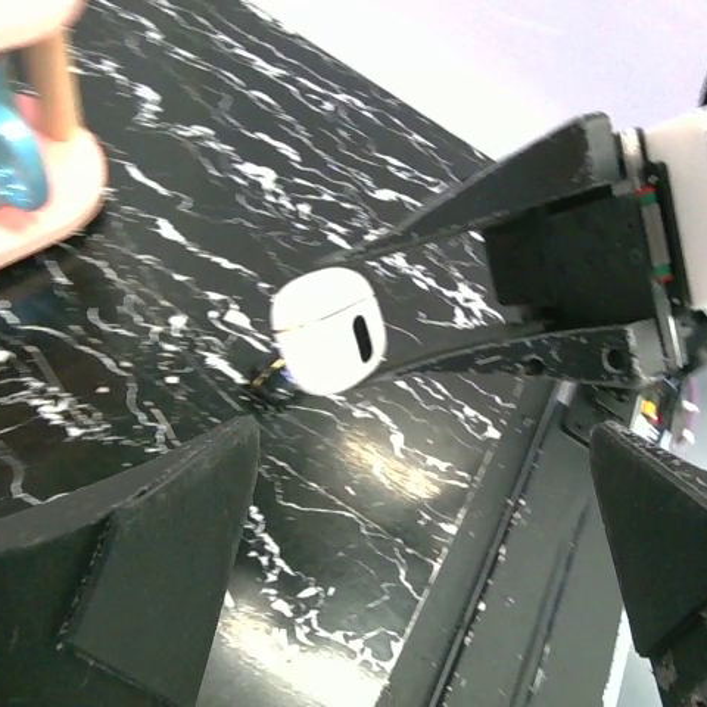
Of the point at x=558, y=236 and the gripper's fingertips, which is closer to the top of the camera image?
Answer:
the point at x=558, y=236
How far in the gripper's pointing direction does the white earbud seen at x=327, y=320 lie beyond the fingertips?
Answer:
2.4 in
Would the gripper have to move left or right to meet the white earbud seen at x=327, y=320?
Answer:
left
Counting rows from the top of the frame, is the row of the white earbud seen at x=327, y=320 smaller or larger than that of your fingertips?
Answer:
smaller
